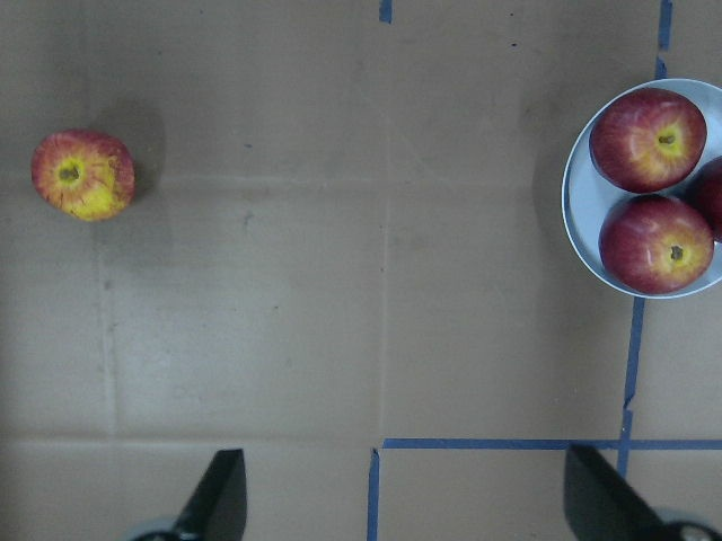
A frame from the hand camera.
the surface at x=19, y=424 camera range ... 18.7 in.
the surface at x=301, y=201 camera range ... 17.7 in.
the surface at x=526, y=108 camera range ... 17.5 in.
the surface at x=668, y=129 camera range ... 15.0 in.
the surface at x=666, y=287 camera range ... 16.0 in.
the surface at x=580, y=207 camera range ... 17.8 in.
